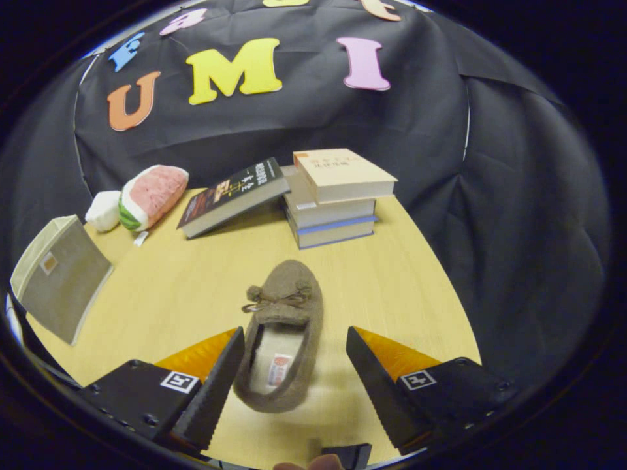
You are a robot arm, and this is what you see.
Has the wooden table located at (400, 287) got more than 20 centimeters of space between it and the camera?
Yes.

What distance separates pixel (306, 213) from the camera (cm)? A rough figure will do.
Approx. 38 centimeters.

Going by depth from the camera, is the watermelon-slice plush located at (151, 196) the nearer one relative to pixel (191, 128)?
Yes.

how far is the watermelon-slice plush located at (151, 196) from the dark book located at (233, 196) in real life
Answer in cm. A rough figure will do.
Approx. 27 centimeters.

